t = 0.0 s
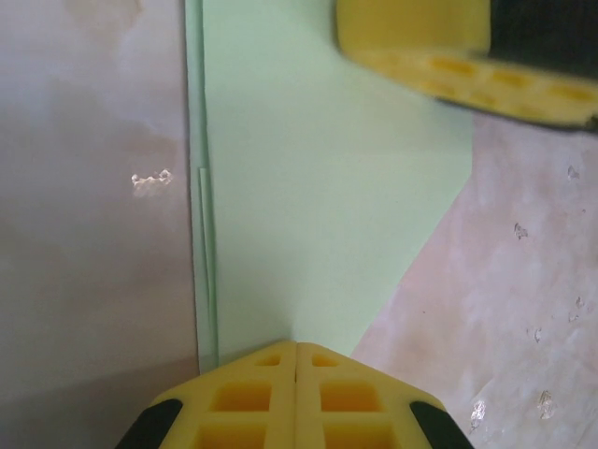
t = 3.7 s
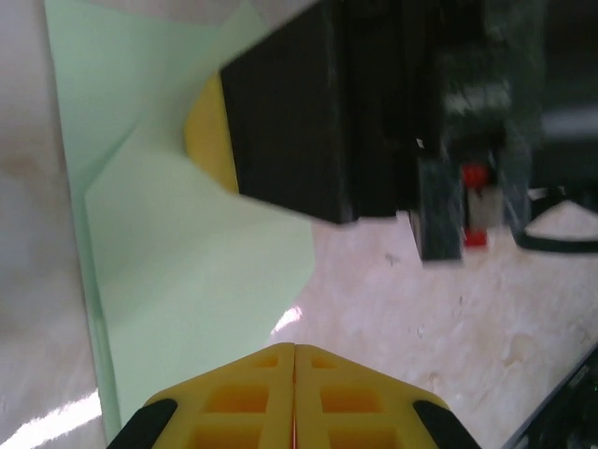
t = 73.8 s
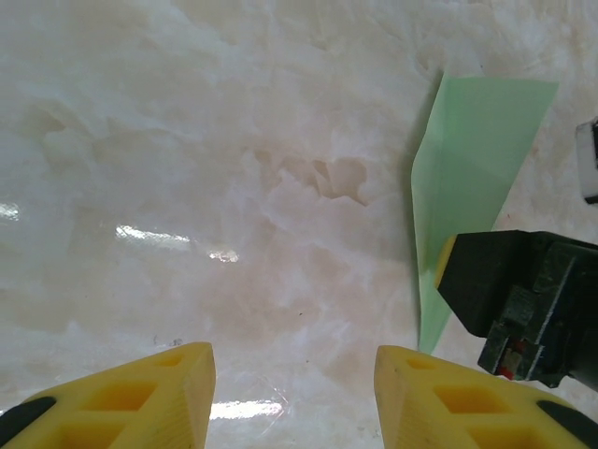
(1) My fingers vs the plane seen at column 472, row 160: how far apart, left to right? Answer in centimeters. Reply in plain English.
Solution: To line the gripper up with the plane seen at column 472, row 160, it needs to move 13.6 cm to the right.
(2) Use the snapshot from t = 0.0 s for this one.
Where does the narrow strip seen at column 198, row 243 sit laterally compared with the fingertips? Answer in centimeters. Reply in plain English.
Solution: The lateral move that lines the hand up with the narrow strip seen at column 198, row 243 is 2.1 cm to the left.
